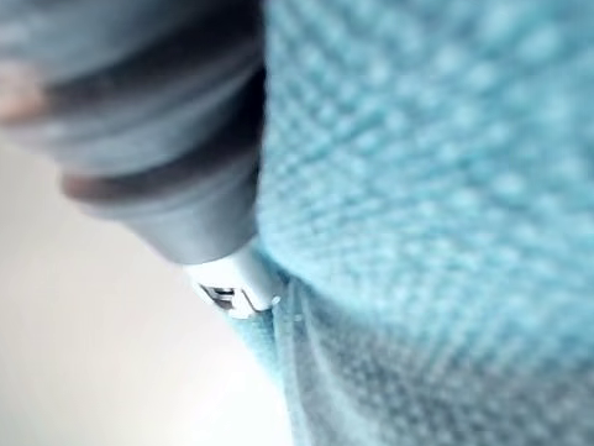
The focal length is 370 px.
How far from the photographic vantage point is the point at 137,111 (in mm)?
63

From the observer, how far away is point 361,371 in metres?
0.071

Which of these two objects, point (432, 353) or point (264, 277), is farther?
point (264, 277)

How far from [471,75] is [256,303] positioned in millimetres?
76

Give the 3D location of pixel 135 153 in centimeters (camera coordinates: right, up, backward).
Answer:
(-3.2, 1.4, -7.1)

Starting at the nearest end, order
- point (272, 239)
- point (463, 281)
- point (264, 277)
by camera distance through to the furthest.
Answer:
point (463, 281) < point (272, 239) < point (264, 277)

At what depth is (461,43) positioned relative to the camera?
5.7 cm

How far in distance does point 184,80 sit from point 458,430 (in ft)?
0.230

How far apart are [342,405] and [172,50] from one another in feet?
0.238

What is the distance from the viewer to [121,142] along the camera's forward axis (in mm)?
68

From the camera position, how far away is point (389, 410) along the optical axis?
0.064 meters

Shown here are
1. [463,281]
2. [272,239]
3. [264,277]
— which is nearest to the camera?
[463,281]

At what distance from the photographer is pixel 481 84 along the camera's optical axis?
0.058 metres

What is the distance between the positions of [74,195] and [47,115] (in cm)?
2.4

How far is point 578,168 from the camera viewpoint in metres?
0.055

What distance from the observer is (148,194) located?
77 millimetres

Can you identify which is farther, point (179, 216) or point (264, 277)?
point (264, 277)

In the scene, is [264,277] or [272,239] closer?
[272,239]

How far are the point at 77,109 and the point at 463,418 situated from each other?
0.079m

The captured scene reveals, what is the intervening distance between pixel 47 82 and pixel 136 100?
1.5cm

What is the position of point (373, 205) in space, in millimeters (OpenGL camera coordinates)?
(12, 3, -59)

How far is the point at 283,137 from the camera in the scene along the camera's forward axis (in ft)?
0.209

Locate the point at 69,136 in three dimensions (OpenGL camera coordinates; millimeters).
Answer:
(-42, 16, -65)
